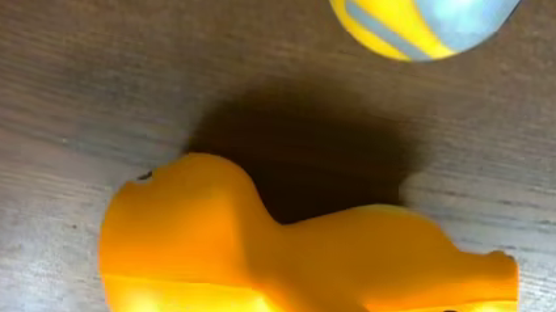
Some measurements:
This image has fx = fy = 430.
How far is it from the spot at column 175, row 214 over to the spot at column 298, row 129? Report lengths in metres.
Answer:
Just about 0.064 m.
Distance of the spot at column 325, row 129 from the lens? Report lengths in metres.
Answer:
0.173 m.
Now find how far the spot at column 404, row 294 is from the spot at column 273, row 252. Report lengths in metres.
Answer:
~0.042 m
Which is nearer in depth, the spot at column 83, row 53 or the spot at column 175, row 214?
Answer:
I'd say the spot at column 175, row 214.
what's the real distance the spot at column 325, row 129 to the spot at column 83, row 53
Report lengths in metres.
Answer:
Close to 0.099 m.
